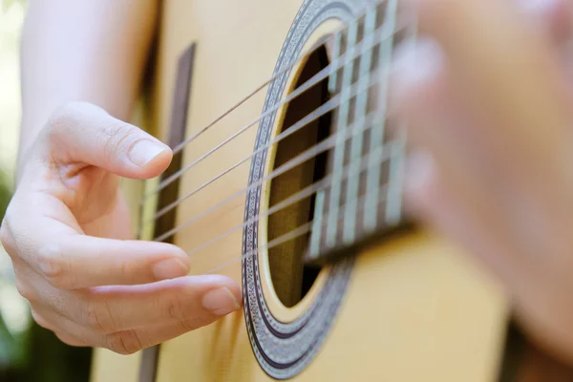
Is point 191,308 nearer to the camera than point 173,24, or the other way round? point 191,308
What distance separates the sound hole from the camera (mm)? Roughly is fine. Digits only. 337
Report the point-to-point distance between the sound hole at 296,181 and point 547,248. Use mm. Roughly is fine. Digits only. 146
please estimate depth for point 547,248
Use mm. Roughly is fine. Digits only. 199
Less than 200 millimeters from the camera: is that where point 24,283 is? No.
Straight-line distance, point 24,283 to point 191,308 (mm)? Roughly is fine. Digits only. 71
